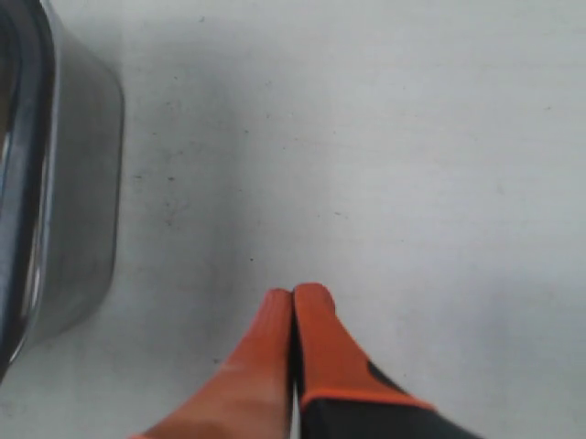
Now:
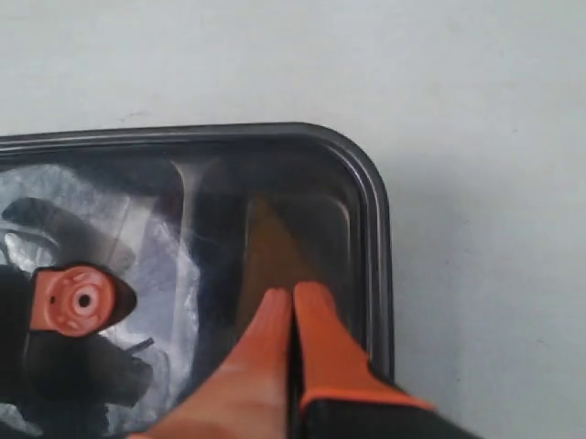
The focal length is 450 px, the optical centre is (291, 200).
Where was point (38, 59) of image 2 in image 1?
out of view
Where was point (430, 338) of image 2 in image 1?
[233, 211]
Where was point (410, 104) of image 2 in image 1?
out of view
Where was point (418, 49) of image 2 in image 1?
out of view
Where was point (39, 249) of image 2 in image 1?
out of view
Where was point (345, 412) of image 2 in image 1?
on the gripper
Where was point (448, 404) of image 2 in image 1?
[247, 280]
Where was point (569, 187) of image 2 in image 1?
[393, 34]
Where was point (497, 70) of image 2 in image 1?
out of view
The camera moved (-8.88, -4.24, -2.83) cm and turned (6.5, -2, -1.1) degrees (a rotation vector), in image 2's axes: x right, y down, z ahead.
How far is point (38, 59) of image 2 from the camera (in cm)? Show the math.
Same point in image 1: out of view, so can't triangulate
Estimated depth ≈ 30.3 cm
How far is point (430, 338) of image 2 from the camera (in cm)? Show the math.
Same point in image 1: (233, 211)
Lens distortion: small
Corrected for the turn = (233, 211) rotated by (-6.5, 2, 1.1) degrees = (248, 261)
Shift in x = 248 - 430 = -182 px
Pixels from centre = 248 - 291 = -43 px
Depth = (focal length · move right - pixels from centre · move ahead) / shift = (450 · (-8.88) - (-43) · (-2.83)) / (-182) = (-3996 - 121.69) / (-182) = -4117.69 / (-182) = 22.6 cm
